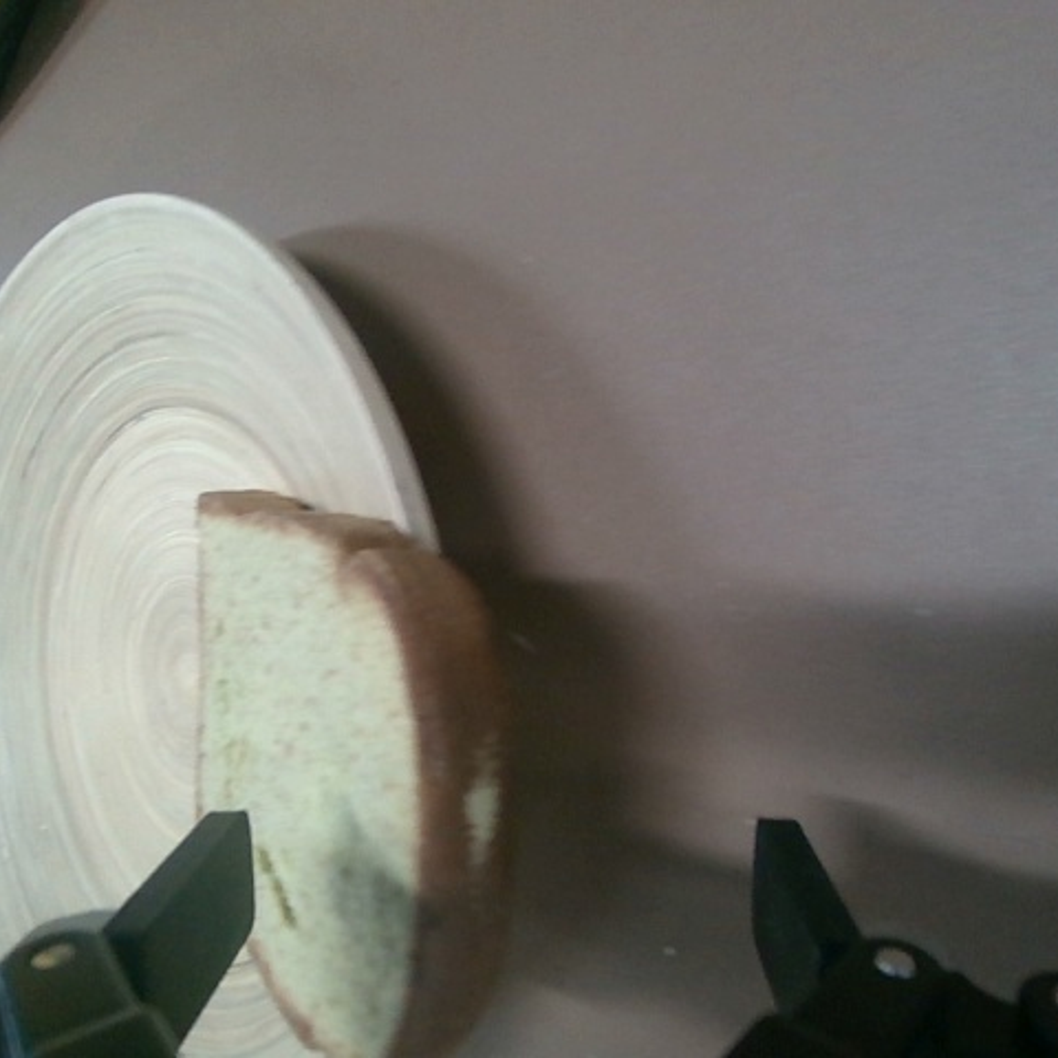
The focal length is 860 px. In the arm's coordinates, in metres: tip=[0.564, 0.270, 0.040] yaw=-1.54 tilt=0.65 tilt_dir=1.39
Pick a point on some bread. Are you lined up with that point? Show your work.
Bread: pixel (353, 684)
Where the gripper would land if lowered vertically: (511, 843)
Error right in the picture ~ -0.017 m
Error up in the picture ~ 0.032 m
Picture right, in the arm's axes = (cos(yaw), sin(yaw)) = (cos(-1.54), sin(-1.54)) = (0.031, -1.000)
Picture up, in the arm's axes = (-sin(yaw), cos(yaw)) = (1.000, 0.031)
Move = error right * picture right + error up * picture up = -0.017 * (0.031, -1.000) + 0.032 * (1.000, 0.031) = (0.031, 0.018) m
New position = tip + move = (0.564, 0.270) + (0.031, 0.018) = (0.595, 0.288) m
Length of the move = sqrt(0.031**2 + 0.018**2) = 0.036 m
Lined up (within 0.02 m)? 0.036 >= 0.02, so no
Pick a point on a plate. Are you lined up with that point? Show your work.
Plate: pixel (157, 362)
Where the gripper would land if lowered vertically: (511, 843)
Error right in the picture ~ -0.160 m
Error up in the picture ~ 0.117 m
Picture right, in the arm's axes = (cos(yaw), sin(yaw)) = (cos(-1.54), sin(-1.54)) = (0.031, -1.000)
Picture up, in the arm's axes = (-sin(yaw), cos(yaw)) = (1.000, 0.031)
Move = error right * picture right + error up * picture up = -0.160 * (0.031, -1.000) + 0.117 * (1.000, 0.031) = (0.112, 0.164) m
New position = tip + move = (0.564, 0.270) + (0.112, 0.164) = (0.676, 0.434) m
Length of the move = sqrt(0.112**2 + 0.164**2) = 0.199 m
Lined up (within 0.02 m)? 0.199 >= 0.02, so no
